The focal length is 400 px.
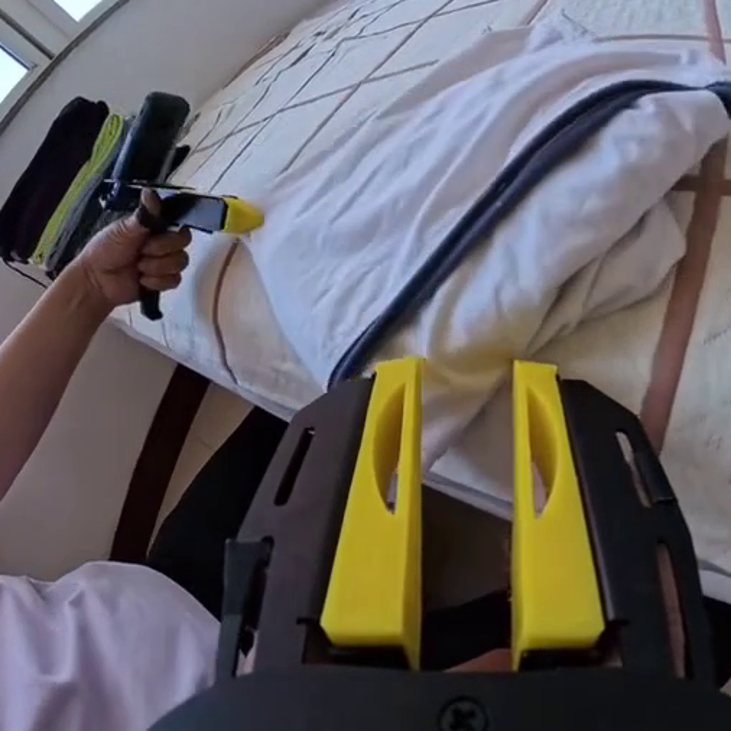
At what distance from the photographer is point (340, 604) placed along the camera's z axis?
6.2cm

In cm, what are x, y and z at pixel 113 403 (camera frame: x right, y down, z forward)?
(-91.7, 10.8, 134.7)

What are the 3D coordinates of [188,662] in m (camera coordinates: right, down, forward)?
(-0.151, 0.215, 0.249)

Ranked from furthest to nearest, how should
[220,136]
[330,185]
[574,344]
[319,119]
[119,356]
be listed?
1. [119,356]
2. [220,136]
3. [319,119]
4. [330,185]
5. [574,344]

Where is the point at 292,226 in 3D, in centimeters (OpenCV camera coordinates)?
(-6.5, -11.8, 34.1)

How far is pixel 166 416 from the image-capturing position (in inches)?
59.70

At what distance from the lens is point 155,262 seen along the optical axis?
0.39m

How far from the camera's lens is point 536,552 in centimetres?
6.3

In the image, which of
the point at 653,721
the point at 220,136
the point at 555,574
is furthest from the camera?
the point at 220,136

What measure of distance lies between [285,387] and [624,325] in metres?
0.27

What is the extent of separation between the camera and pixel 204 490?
1.596ft

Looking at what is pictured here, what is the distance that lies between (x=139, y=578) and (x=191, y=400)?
52.18 inches

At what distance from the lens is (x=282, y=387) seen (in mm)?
346

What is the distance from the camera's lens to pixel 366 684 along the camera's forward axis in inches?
1.78

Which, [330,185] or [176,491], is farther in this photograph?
[176,491]

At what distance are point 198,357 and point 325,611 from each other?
0.47 metres

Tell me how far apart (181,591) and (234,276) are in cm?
30.2

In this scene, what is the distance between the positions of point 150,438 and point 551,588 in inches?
65.98

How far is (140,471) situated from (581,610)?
5.588ft

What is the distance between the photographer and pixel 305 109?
52.1 centimetres

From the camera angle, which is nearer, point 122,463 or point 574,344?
point 574,344

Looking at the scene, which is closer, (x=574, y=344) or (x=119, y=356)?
(x=574, y=344)

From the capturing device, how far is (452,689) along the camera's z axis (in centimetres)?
4.2
